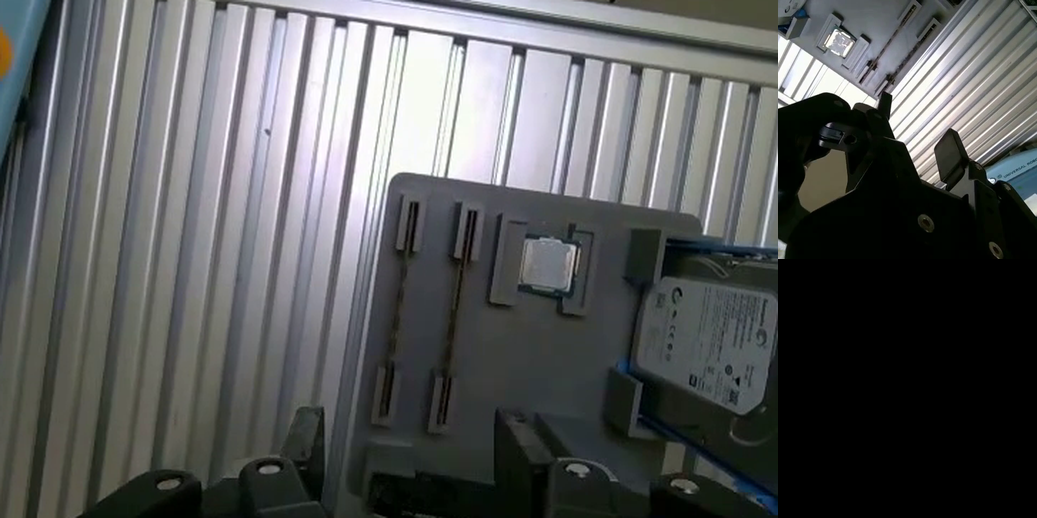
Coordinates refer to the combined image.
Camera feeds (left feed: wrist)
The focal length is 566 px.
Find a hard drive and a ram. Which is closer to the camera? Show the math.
Hard drive: pixel (723, 342), depth: about 27.8 cm
Ram: pixel (452, 317), depth: about 36.1 cm
Depths: 27.8 < 36.1
Closer: hard drive
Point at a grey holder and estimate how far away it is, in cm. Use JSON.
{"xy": [541, 369], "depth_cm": 36.7}
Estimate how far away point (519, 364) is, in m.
0.37
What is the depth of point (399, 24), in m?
0.37
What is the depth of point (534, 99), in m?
0.37
